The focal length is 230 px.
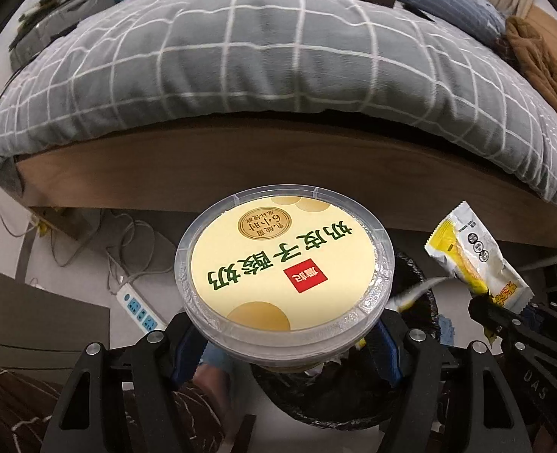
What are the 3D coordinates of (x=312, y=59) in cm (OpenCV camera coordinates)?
(2.0, -10.3, 11.6)

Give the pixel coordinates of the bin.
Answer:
[416, 316]

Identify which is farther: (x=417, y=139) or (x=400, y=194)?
(x=400, y=194)

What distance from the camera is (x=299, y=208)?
0.106 metres

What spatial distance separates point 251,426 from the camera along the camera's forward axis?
0.385m

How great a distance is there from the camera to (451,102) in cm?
11.8

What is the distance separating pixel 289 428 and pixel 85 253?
0.784 m

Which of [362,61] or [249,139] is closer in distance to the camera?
[362,61]

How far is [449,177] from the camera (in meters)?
0.207

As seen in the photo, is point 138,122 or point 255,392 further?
point 255,392

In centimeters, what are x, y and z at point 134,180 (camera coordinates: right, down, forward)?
(-19.0, -6.1, 26.0)

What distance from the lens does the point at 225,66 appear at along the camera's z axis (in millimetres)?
123

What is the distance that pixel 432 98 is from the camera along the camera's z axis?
118 mm

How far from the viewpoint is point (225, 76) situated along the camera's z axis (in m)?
0.127

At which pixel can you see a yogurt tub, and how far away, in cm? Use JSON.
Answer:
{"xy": [286, 262], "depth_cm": 8.3}

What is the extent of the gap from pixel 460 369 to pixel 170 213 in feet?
2.243

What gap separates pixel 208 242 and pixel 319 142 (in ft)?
0.481

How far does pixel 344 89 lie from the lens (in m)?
0.124

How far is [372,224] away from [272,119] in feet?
0.440
